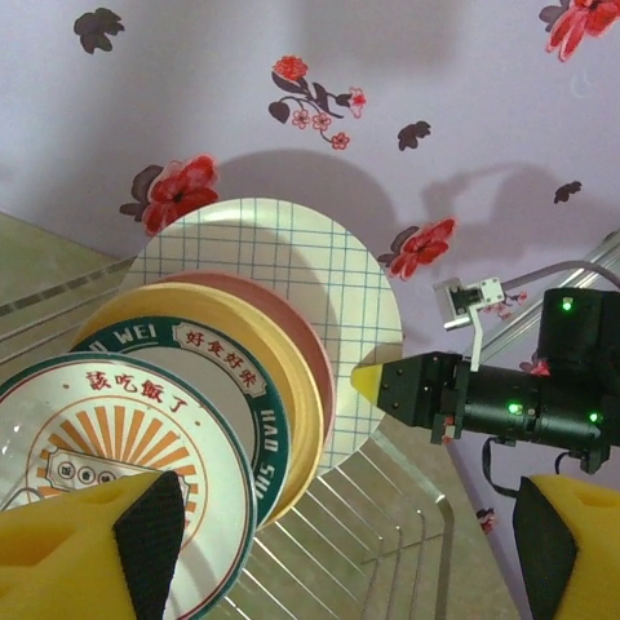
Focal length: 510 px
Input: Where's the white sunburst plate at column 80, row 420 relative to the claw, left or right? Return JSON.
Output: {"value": "left"}
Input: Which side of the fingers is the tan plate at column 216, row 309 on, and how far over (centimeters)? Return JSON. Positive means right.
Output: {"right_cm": -9.3}
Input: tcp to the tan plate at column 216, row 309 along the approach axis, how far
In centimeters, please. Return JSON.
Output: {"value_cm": 23.4}
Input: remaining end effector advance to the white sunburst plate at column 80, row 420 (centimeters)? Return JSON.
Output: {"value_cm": 16.1}
